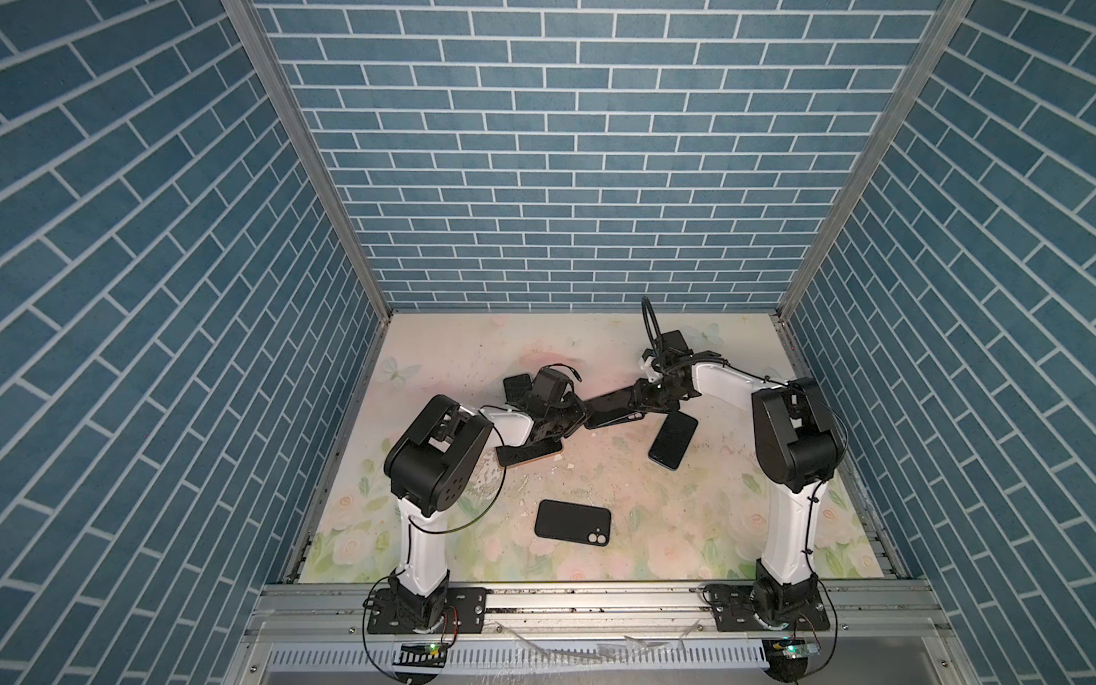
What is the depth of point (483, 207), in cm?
100.9
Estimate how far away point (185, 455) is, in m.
0.61
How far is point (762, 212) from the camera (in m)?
1.03
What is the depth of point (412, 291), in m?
1.22
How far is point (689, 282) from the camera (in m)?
1.20
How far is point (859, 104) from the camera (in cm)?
84.3
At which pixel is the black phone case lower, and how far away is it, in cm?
(557, 519), 85.4 cm
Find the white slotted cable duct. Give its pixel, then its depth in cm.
(277, 657), 71.2 cm
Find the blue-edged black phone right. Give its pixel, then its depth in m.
(667, 450), 0.967 m
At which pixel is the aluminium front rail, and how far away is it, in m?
(269, 612), 0.757 m
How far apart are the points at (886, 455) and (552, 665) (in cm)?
77.7
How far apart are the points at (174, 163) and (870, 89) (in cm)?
120.0
